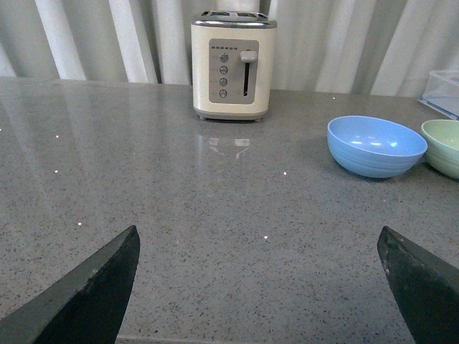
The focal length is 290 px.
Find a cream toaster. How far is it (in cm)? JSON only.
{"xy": [232, 42], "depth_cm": 47.7}
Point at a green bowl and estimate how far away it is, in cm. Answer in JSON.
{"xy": [440, 132], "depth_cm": 47.5}
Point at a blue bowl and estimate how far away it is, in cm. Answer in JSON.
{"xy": [389, 145], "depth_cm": 45.0}
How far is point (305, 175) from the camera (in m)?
0.416
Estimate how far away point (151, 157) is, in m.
0.445
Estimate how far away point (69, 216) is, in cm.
32.3
